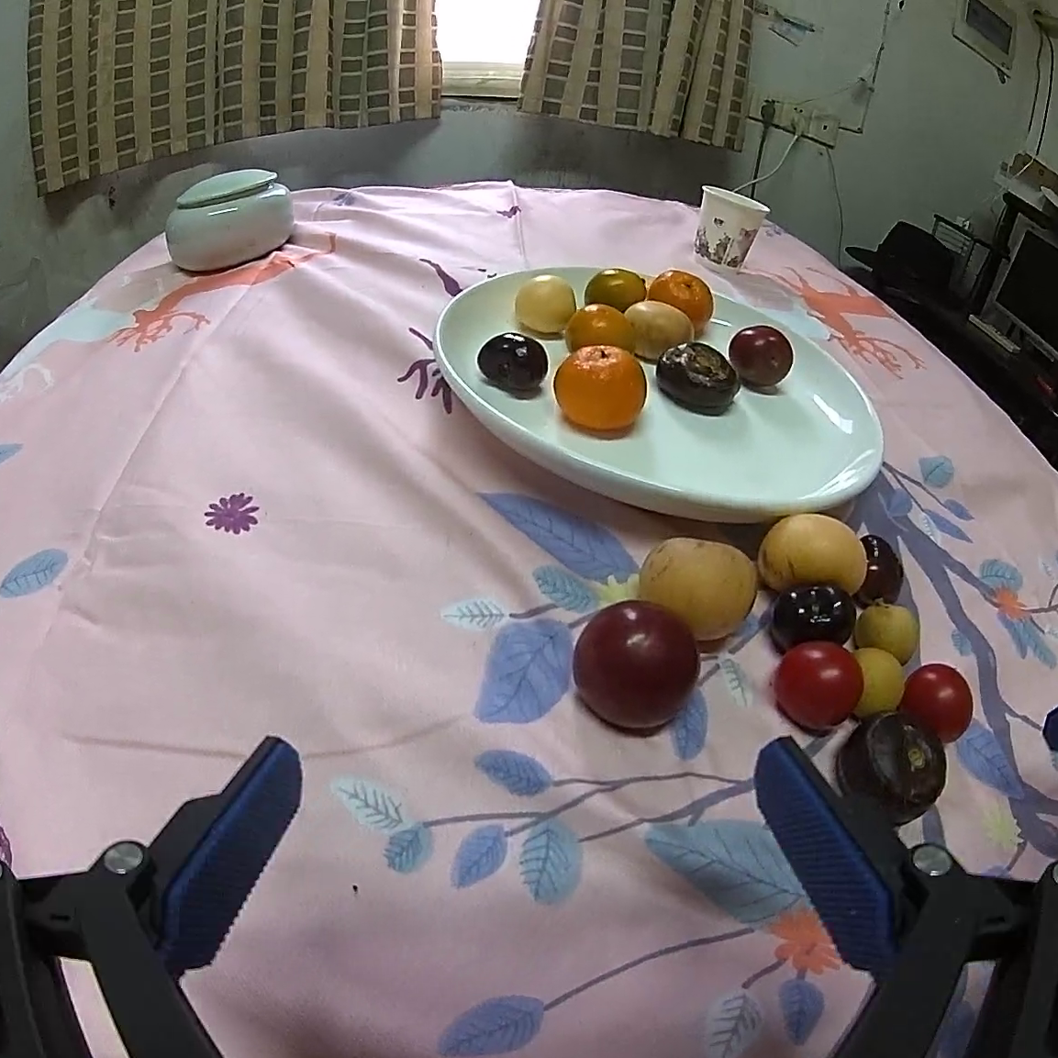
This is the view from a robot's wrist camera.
distance from camera to the cloth at (222, 512) in mm? Use a full sentence. The estimated depth of the cloth at (222, 512) from the camera is 222 millimetres.
I'm wondering how far the cloth at (222, 512) is from the white oval plate at (803, 446). Use mm. Use a full sentence. The distance separating the white oval plate at (803, 446) and the cloth at (222, 512) is roughly 302 millimetres.
Is the paper cup nearer the camera than the orange at (599, 384), or is it the reverse? Use a full sentence. Of the paper cup and the orange at (599, 384), the camera is closer to the orange.
The white oval plate — depth in mm? Use a full sentence. From where the picture was taken, the white oval plate is about 287 millimetres away.
I'd like to know the width of the orange at (599, 384). Use mm. Tell me briefly. Measured across, the orange at (599, 384) comes to 45 millimetres.
